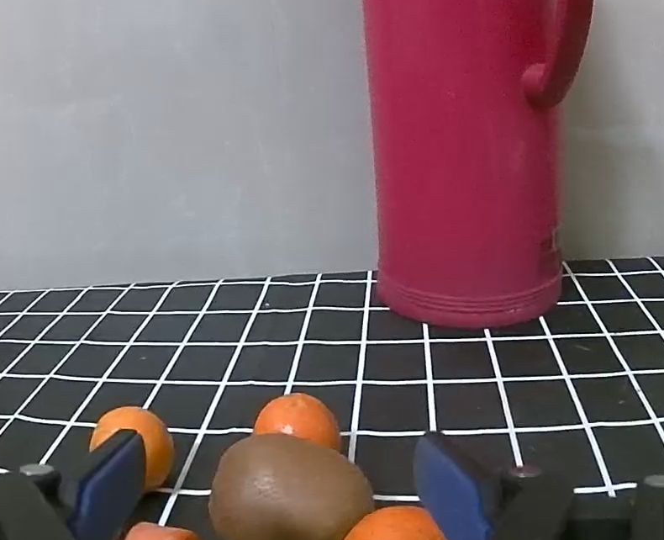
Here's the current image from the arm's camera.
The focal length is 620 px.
depth to the spot at column 529, row 419	296 mm
distance the spot at column 283, row 197 to the spot at column 148, row 50	164 mm
the spot at column 139, row 215 compared to the spot at column 467, row 290, nearer	the spot at column 467, row 290
spatial distance the spot at column 467, row 290 to the spot at column 410, row 303	41 mm
the spot at column 410, row 303 range from camera	407 mm
